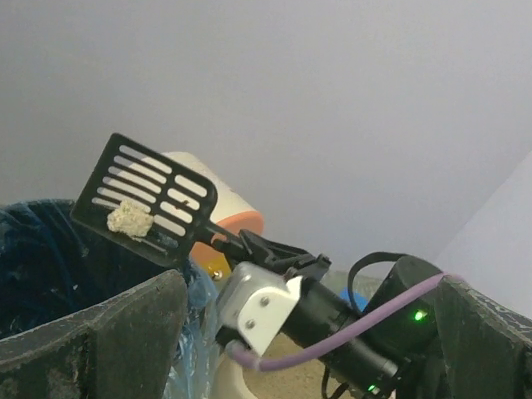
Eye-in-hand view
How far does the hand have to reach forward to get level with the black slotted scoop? 0.224m forward.
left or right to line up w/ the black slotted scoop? Left, I think.
